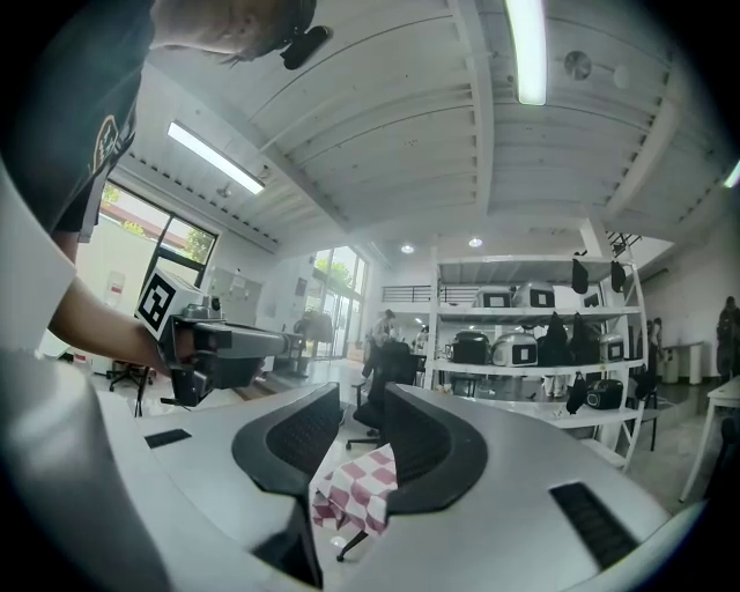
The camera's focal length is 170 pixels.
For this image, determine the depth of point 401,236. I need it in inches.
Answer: 91.3
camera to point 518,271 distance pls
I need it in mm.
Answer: 1270
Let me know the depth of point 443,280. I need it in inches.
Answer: 69.8
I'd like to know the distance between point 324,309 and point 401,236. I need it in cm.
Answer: 346.7
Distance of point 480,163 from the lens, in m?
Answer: 1.236
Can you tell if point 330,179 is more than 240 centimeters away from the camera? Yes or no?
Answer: no
